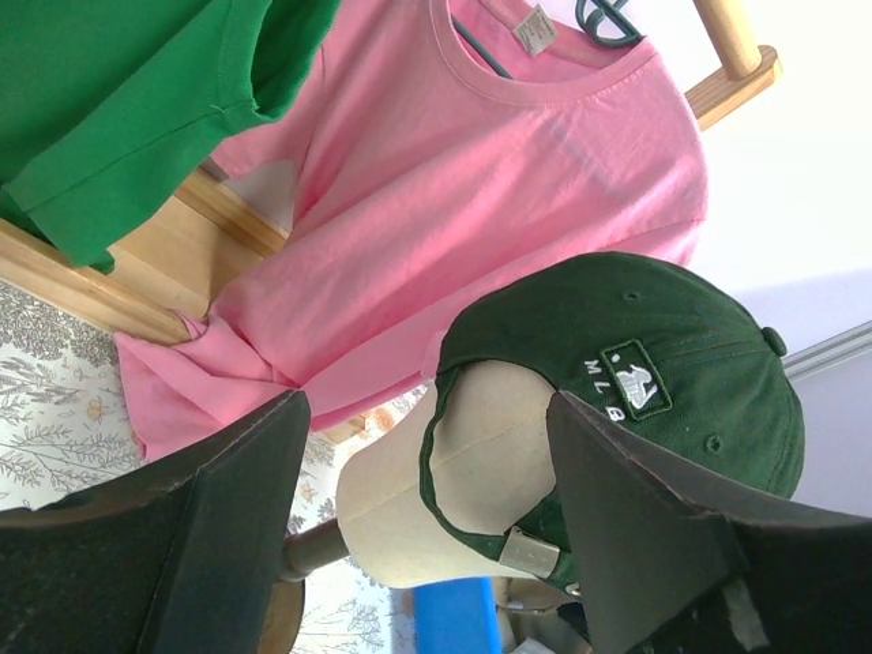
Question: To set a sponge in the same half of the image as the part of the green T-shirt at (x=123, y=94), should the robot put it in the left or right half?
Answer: Left.

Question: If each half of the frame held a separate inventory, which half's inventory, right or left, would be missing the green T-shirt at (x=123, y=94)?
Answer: Right.

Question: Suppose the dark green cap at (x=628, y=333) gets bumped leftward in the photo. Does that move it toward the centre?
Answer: Yes.

